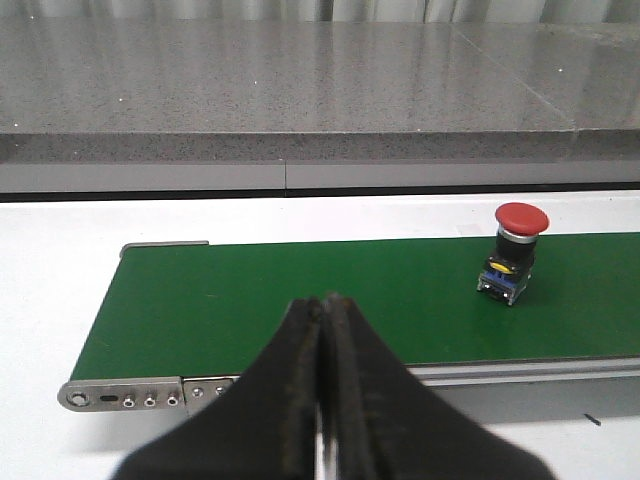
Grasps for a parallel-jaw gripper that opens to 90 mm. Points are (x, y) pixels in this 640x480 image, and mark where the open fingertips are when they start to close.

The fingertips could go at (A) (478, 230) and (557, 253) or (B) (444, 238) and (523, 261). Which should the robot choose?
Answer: A

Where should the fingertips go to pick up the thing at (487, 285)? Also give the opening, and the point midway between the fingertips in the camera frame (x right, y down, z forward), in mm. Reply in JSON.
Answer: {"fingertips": [[474, 237], [554, 257]], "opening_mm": 60, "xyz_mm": [152, 23, 389]}

